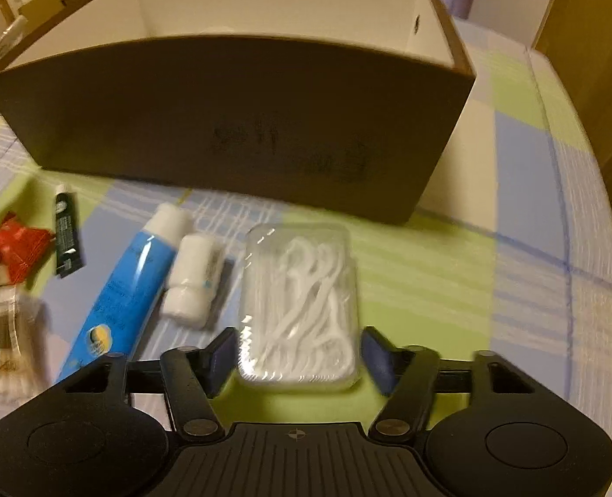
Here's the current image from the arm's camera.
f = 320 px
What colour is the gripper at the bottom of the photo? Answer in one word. Black
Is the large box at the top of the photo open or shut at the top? Open.
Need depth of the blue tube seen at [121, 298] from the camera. About 16.0 centimeters.
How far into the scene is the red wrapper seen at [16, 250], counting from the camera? About 16.7 centimeters.
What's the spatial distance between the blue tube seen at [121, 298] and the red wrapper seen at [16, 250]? About 11.0 centimeters.
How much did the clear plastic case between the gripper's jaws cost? Can't tell from the photo.
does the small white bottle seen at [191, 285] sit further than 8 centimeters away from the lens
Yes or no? Yes.
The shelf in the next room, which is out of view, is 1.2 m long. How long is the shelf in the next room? The shelf in the next room is 1.2 m long.
